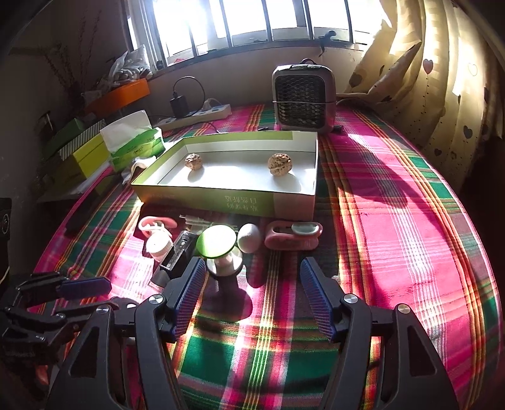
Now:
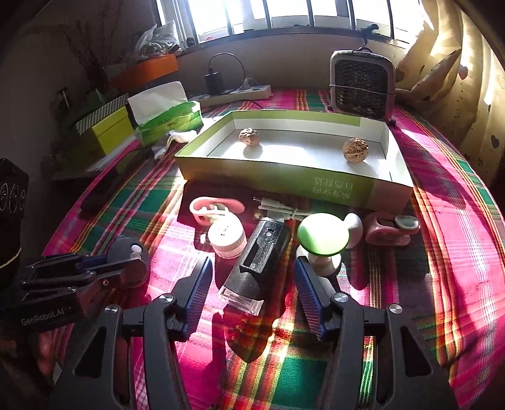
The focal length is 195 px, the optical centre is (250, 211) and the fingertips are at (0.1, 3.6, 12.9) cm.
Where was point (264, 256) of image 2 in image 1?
[176, 259]
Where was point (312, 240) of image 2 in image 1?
[203, 246]
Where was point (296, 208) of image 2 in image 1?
[212, 222]
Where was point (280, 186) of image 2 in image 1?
[204, 204]
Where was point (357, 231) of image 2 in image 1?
[251, 238]
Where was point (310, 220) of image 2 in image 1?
[208, 231]
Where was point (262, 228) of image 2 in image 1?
[179, 238]
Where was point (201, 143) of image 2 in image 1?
[154, 171]
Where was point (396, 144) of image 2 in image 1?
[326, 152]
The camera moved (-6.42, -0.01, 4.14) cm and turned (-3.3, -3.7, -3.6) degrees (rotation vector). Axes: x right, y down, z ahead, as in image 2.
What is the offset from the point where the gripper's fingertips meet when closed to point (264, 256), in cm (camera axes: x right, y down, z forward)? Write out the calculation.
Match in image 1: (176, 259)
Lens distortion: too large to triangulate
Estimated depth ≈ 11.9 cm
Right of the camera = (x − centre x) × depth ÷ focal length = (264 − 250) × 11.9 ÷ 195 = 0.9 cm
Down from the camera = (y − centre y) × depth ÷ focal length = (256 − 211) × 11.9 ÷ 195 = 2.7 cm
From the fingertips = (right, down, depth) − fingertips = (0.9, 2.7, 11.9) − (0.1, 3.6, 12.9) = (0.8, -0.9, -1.0) cm
Between the fingers? maybe
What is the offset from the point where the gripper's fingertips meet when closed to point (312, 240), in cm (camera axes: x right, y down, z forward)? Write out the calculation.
Match in image 1: (203, 246)
Lens distortion: small
Corrected for the turn = (203, 246) rotated by (3.3, 3.7, 3.6) degrees = (215, 232)
Shift in x = 215 − 312 = -97 px
Pixels from centre = 215 − 250 = -35 px
Depth = (focal length × move right − pixels from centre × move ahead) ÷ shift = (195 × (-6.42) − (-35) × 4.14) ÷ (-97) = (-1251.9 − (-144.9)) ÷ (-97) = -1107 ÷ (-97) = 11.4 cm
Right of the camera = (x − centre x) × depth ÷ focal length = (312 − 250) × 11.4 ÷ 195 = 3.6 cm
Down from the camera = (y − centre y) × depth ÷ focal length = (240 − 211) × 11.4 ÷ 195 = 1.7 cm
From the fingertips = (right, down, depth) − fingertips = (3.6, 1.7, 11.4) − (0.1, 3.6, 12.9) = (3.5, -1.9, -1.5) cm
Between the fingers? no
